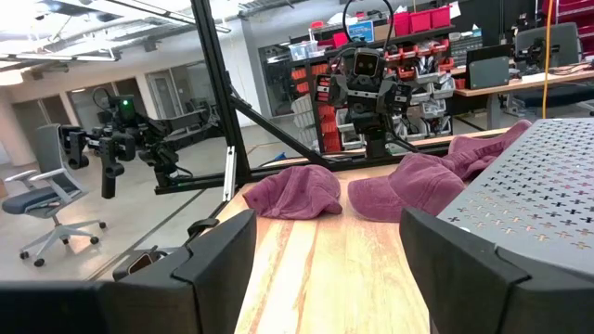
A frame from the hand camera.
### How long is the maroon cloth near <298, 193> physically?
192 mm.

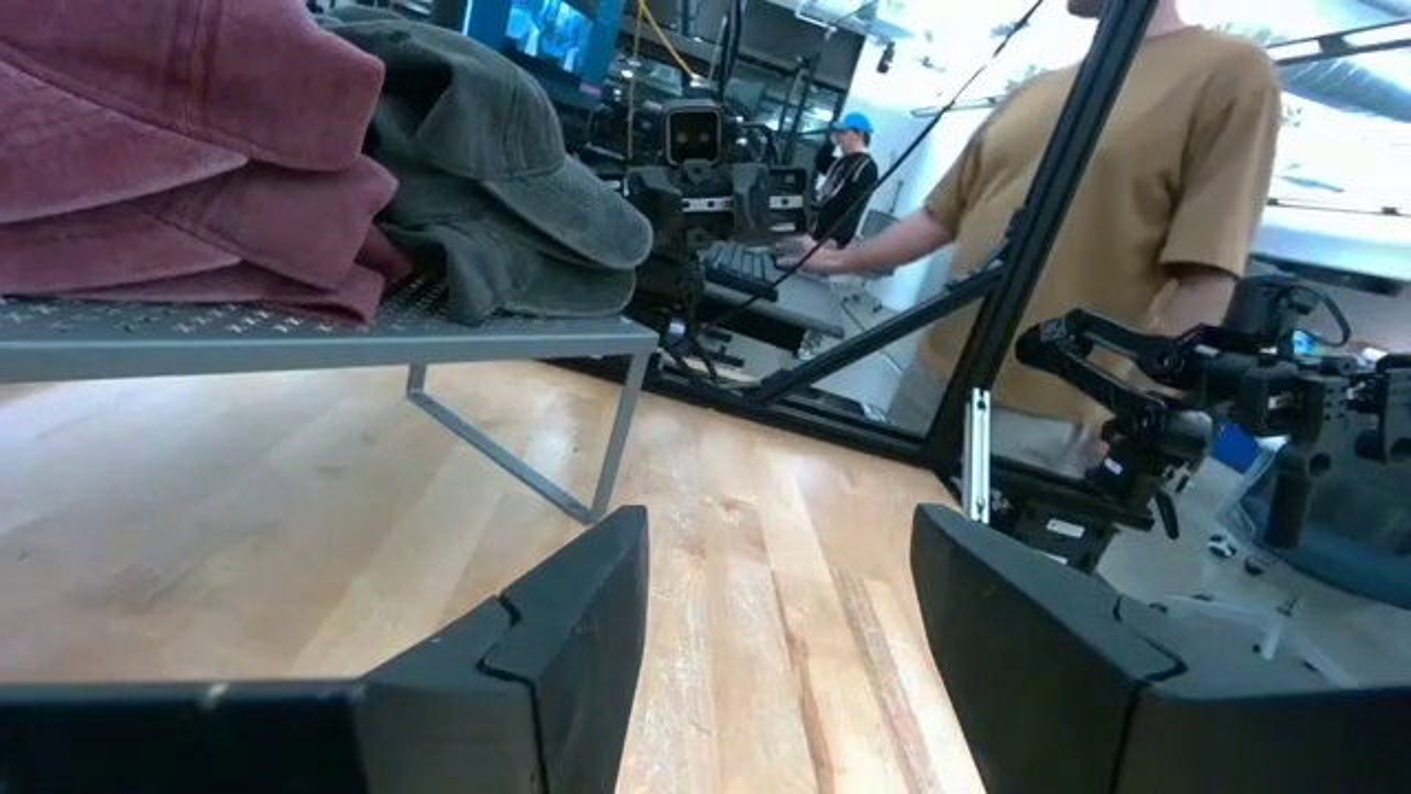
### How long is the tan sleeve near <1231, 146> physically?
202 mm.

